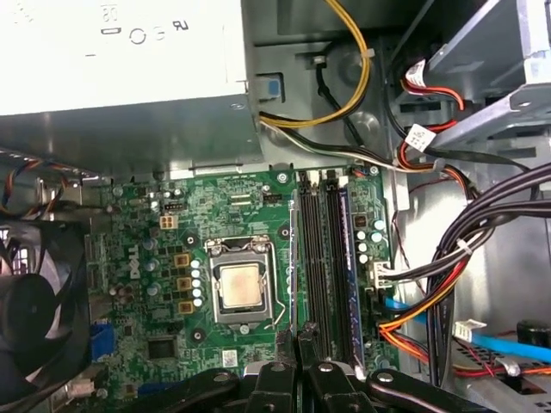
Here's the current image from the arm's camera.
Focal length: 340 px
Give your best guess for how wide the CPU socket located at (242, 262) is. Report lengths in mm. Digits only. 46
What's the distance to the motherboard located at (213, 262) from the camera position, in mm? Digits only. 263
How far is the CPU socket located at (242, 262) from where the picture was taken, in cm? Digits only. 26.4
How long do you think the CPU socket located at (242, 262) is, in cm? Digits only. 6.6
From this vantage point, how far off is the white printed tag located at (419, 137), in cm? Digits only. 19.8
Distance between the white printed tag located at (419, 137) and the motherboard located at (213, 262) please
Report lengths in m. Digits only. 0.169
